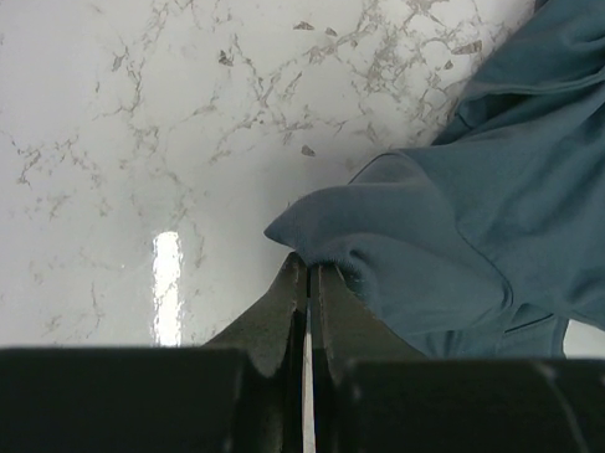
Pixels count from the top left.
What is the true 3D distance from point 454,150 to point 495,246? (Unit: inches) Around 2.6 inches, point to point.
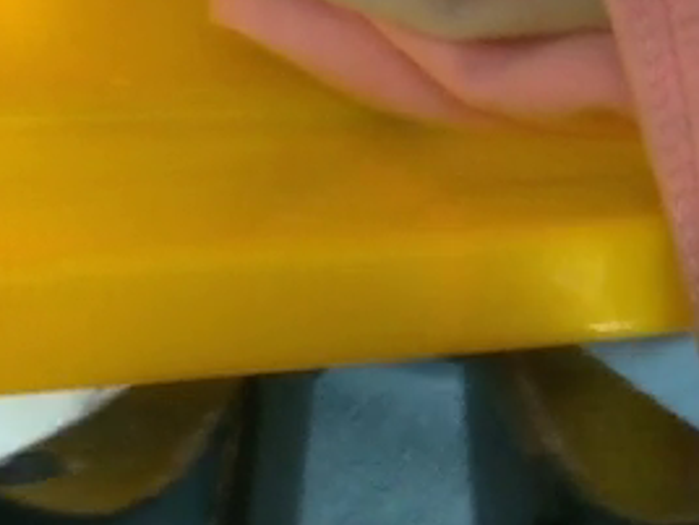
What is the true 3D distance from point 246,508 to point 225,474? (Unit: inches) Around 0.4 inches, point to point.
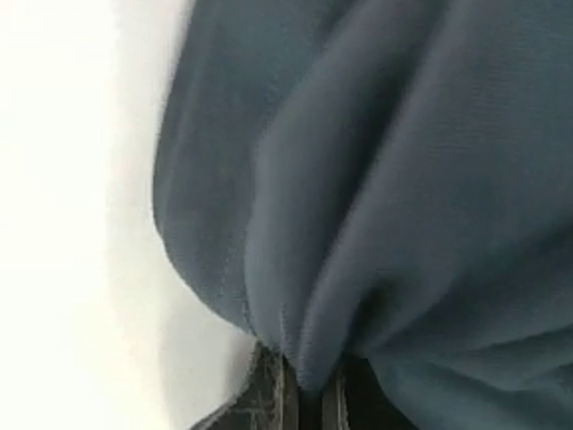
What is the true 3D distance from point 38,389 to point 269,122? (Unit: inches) Around 3.8 inches, point to point.
